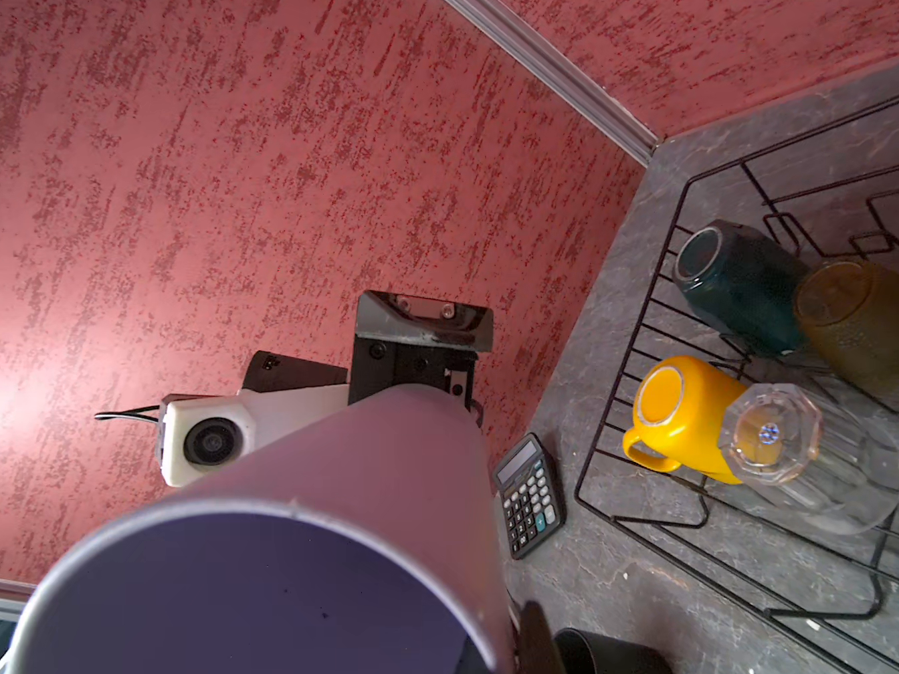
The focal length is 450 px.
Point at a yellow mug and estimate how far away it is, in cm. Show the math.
Pixel: (683, 400)
Edge pixels: (680, 466), (698, 359)
Span in the image = sqrt((698 - 680)^2 + (466 - 359)^2) = 109 px
Actual span ≈ 8.3 cm
Depth = focal length * actual span / span in the image = 450 * 8.3 / 109 = 34.3 cm
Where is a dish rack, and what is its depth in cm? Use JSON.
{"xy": [884, 601], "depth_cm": 30.5}
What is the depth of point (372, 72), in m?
0.66
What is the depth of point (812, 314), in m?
0.31
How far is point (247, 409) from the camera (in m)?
0.20
